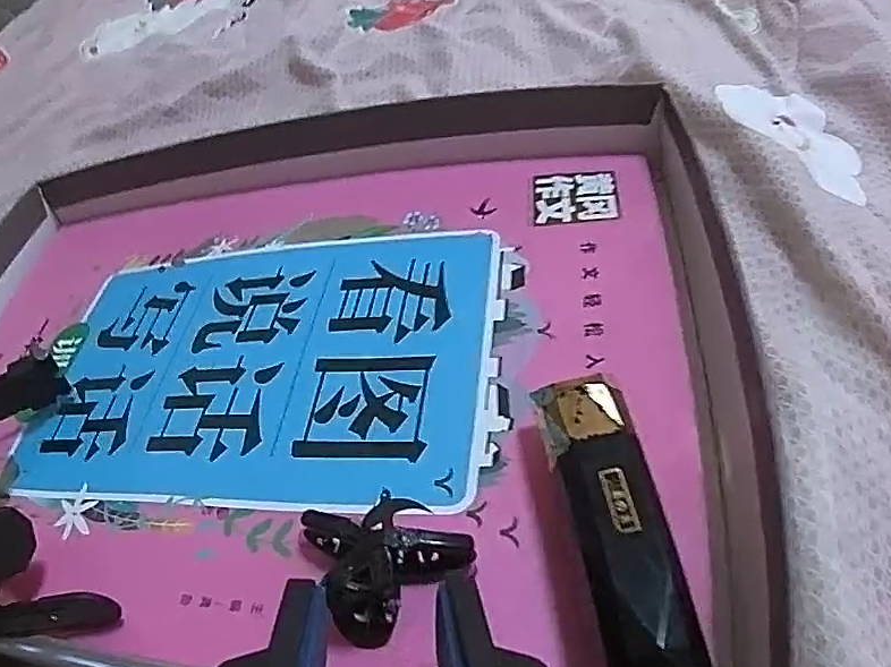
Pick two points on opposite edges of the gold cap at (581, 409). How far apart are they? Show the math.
Actual size ≈ 2.1 cm
Edge pixels: (540, 427), (620, 394)
Size in pixels = √((620 - 540)² + (427 - 394)²) = 87 px
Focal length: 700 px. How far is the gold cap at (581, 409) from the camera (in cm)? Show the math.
Depth = focal length × actual size / size in pixels = 700 × 2.1 / 87 = 16.9 cm
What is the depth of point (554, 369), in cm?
19.5
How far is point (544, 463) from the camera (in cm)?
17.6
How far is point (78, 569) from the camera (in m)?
0.19
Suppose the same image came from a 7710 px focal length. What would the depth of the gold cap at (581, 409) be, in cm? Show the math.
Depth = focal length × actual size / size in pixels = 7710 × 2.1 / 87 = 186.1 cm
